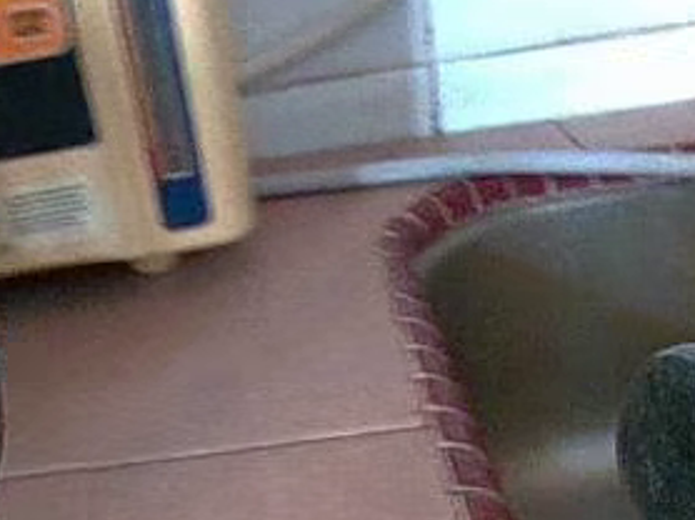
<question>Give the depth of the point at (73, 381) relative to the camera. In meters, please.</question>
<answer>approx. 0.333 m</answer>
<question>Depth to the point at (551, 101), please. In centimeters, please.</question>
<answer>approx. 53.2 cm</answer>
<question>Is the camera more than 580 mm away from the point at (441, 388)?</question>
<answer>no</answer>
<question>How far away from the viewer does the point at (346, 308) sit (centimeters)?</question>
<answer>approx. 36.2 cm</answer>
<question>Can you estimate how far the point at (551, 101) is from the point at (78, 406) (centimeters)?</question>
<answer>approx. 31.3 cm</answer>
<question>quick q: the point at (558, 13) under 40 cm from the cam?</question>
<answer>no</answer>
